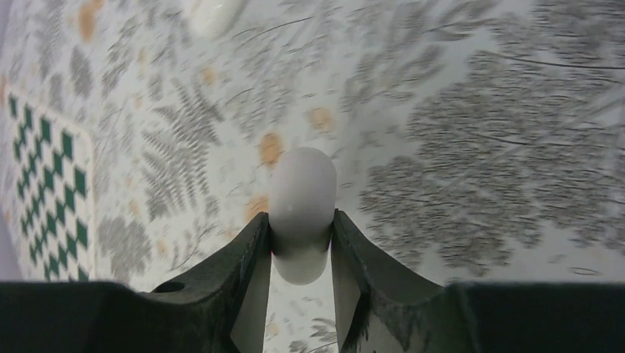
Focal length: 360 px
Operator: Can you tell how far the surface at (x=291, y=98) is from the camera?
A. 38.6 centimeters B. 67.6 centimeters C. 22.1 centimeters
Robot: C. 22.1 centimeters
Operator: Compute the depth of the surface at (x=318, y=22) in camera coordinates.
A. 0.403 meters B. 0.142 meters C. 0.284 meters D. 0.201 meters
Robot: D. 0.201 meters
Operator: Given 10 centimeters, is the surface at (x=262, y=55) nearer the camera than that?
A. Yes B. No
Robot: B. No
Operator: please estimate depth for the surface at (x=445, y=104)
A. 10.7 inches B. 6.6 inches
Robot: B. 6.6 inches
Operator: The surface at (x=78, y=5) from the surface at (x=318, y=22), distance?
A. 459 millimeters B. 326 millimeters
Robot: B. 326 millimeters
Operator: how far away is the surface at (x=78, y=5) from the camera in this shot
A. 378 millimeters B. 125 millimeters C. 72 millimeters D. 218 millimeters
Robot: A. 378 millimeters
